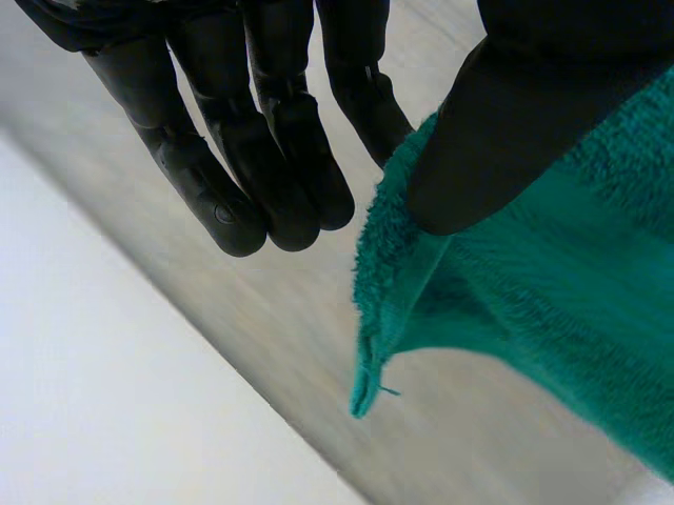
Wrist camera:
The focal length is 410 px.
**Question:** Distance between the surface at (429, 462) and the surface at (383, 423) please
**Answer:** 79 mm

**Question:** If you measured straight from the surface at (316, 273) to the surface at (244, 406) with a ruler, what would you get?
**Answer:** 223 mm

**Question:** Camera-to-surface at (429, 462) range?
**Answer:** 566 mm

